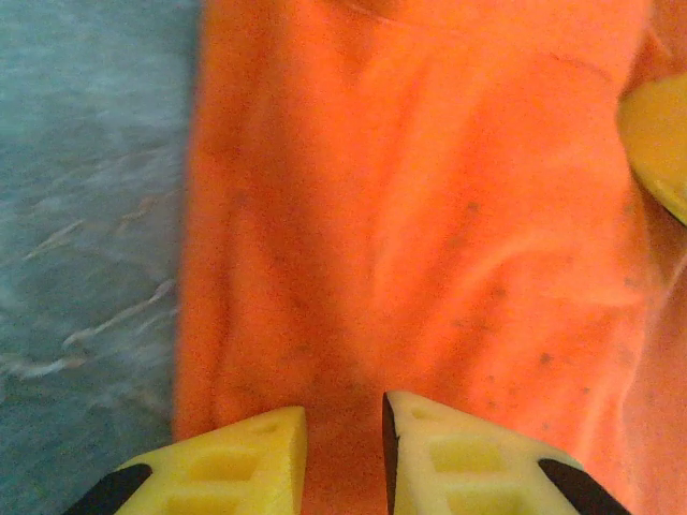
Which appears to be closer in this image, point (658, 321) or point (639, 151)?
point (639, 151)

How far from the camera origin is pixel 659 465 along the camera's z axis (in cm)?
17.0

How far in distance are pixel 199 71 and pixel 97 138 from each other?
2.2 cm

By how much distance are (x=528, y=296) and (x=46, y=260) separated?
0.115 meters

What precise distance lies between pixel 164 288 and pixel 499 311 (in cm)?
8.5

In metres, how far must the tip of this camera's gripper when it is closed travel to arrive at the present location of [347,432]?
0.007

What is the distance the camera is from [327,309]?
9.1 cm

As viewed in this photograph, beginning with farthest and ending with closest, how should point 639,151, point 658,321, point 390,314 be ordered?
point 658,321 → point 639,151 → point 390,314

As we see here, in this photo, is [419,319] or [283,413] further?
[419,319]

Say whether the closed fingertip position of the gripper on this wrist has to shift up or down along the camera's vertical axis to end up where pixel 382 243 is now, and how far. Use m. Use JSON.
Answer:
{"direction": "up", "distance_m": 0.038}

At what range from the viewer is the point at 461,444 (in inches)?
2.78

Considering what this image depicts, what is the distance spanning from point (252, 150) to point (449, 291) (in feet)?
0.195

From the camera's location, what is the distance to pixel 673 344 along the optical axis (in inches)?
6.30

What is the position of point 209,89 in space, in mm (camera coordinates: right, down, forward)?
(-24, -32, 79)

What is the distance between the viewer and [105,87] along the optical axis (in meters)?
0.071

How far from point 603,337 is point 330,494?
101mm

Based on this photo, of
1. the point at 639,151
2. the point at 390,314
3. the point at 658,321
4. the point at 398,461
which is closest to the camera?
the point at 398,461

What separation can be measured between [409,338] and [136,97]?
78 millimetres

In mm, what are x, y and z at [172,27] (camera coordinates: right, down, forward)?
(-30, -41, 74)

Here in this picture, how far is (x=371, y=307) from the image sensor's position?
0.098m

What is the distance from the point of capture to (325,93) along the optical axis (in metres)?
0.085

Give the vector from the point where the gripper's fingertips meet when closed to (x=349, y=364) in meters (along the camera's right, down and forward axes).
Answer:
(0.001, -0.011, 0.001)

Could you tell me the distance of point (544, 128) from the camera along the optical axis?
0.393 ft

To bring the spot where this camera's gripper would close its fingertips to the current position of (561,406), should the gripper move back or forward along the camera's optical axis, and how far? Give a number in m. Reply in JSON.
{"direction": "forward", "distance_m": 0.036}

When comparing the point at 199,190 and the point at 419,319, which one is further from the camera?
the point at 419,319

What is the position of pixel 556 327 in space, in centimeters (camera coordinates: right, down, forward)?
(6.5, 2.1, 12.6)

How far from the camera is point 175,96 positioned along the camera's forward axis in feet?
0.251
